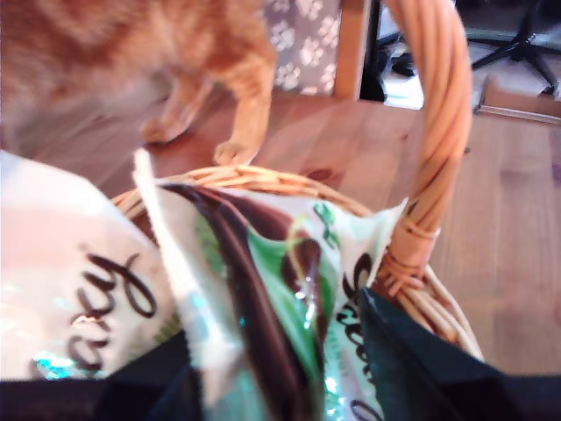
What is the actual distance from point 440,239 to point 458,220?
29 millimetres

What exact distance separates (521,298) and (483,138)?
205 millimetres

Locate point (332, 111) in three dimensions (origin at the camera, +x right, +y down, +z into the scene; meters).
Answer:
(0.059, -0.132, 0.505)

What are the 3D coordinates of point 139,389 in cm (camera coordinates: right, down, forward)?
(-2.5, 3.0, 6.9)

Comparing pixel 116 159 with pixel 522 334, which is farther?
pixel 116 159

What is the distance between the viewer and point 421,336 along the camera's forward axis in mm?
95

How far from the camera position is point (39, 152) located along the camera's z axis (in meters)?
0.50

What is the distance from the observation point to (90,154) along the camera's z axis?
0.49 m

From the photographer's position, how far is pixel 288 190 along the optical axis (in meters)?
0.24

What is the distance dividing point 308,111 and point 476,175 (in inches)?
8.57

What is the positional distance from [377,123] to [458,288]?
0.24 metres

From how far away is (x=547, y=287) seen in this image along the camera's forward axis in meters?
0.30

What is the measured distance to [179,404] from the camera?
3.19 inches

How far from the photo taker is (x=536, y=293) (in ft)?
0.99

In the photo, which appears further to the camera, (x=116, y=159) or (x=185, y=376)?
(x=116, y=159)

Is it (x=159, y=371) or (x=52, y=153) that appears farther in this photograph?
(x=52, y=153)

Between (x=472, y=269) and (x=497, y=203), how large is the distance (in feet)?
0.28

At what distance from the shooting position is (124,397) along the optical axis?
62 mm

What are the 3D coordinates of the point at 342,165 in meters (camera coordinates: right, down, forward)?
(0.061, -0.054, 0.431)

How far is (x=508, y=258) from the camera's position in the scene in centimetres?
32.7

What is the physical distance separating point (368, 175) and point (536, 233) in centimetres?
15.8

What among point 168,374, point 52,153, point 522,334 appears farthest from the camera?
point 52,153

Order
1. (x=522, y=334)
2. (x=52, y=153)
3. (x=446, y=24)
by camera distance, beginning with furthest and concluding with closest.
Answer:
(x=52, y=153)
(x=522, y=334)
(x=446, y=24)
